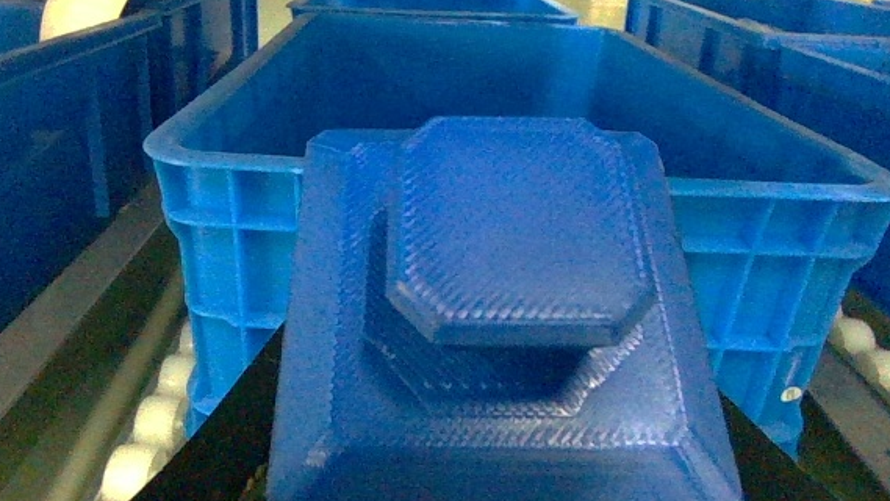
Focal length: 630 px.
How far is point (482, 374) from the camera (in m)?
0.062
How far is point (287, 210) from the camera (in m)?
0.250
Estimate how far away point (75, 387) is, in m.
0.365
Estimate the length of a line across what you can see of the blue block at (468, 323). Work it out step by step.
Actual size: about 4.3 cm
Edges: (286, 322), (698, 325)
Size in the image = sqrt((698 - 286)^2 + (325 - 322)^2) = 412 px
